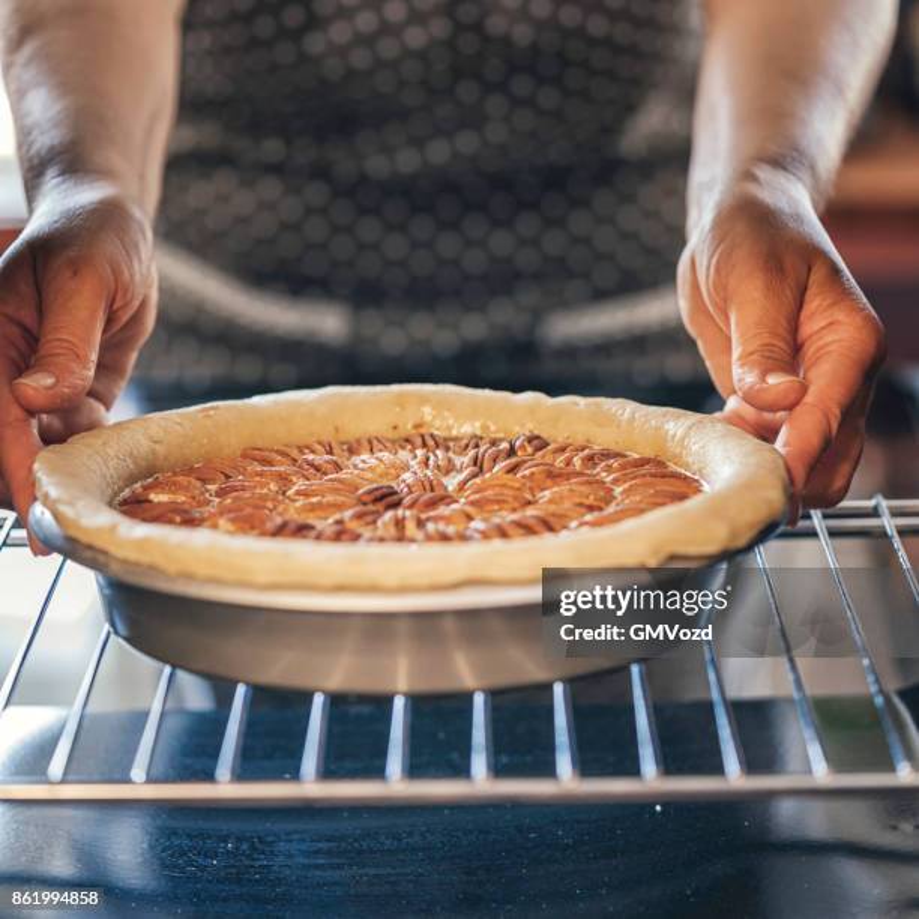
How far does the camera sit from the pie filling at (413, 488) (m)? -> I'd say 0.768 m.
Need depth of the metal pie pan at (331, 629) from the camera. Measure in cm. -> Roughly 64.8 cm from the viewpoint.
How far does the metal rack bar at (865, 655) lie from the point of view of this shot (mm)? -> Roughly 697 mm from the viewpoint.
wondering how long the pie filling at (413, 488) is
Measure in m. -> Looks like 0.225 m.
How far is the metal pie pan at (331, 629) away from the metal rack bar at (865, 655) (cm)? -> It's about 19.0 cm.
